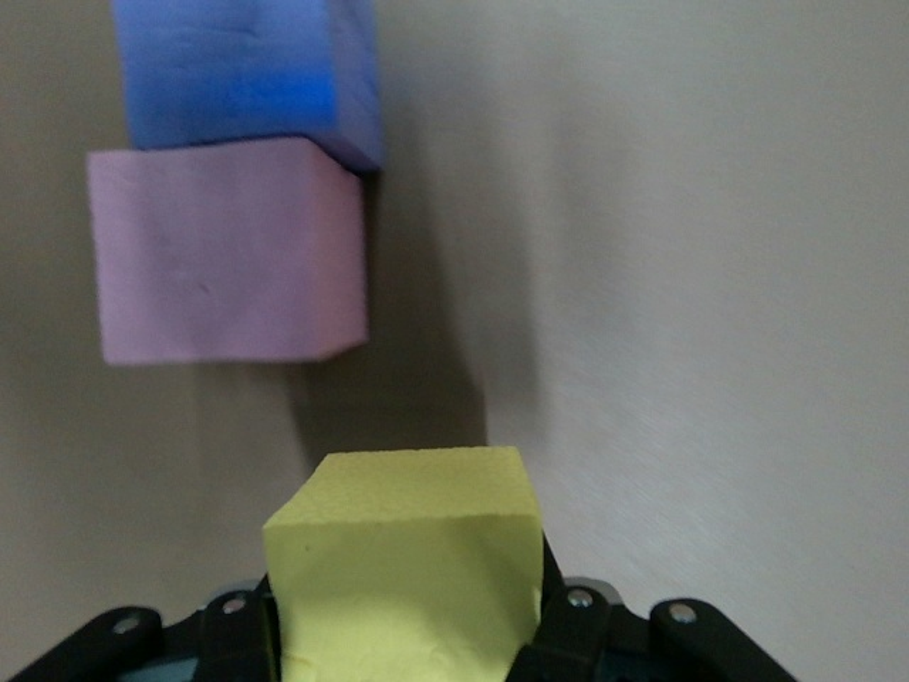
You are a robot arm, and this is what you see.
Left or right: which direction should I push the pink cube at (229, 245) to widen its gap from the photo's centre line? left
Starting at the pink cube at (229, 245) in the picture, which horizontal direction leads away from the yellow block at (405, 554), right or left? left
